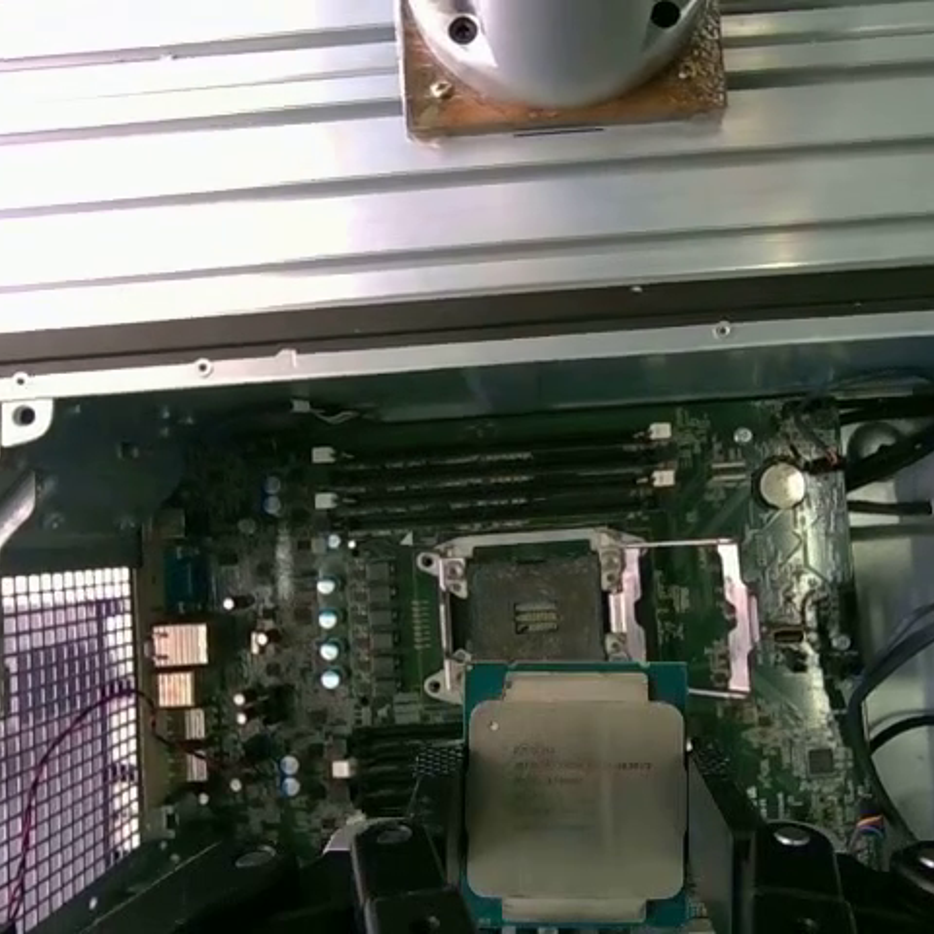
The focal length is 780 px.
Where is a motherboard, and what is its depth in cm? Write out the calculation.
Pixel: (345, 555)
Edges: (151, 635), (851, 612)
Apparent size = √((851 - 151)² + (635 - 612)²) = 700 px
Actual size ≈ 30.1 cm
Distance = focal length · actual size / apparent size = 780 · 30.1 / 700 = 33.5 cm
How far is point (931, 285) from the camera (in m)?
0.201
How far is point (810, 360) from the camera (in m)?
0.282
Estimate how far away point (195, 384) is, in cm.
20.4
